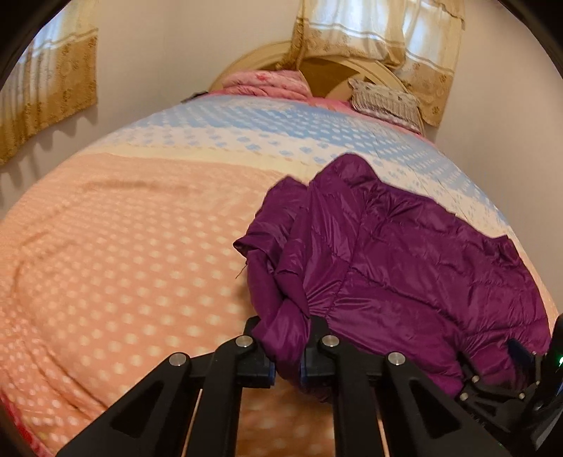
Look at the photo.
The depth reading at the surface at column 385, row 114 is 48.0 in.
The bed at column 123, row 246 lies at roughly 8.1 in from the camera.
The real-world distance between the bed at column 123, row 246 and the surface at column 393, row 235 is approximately 12.0 in.
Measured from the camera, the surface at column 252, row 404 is 4.7 in away.
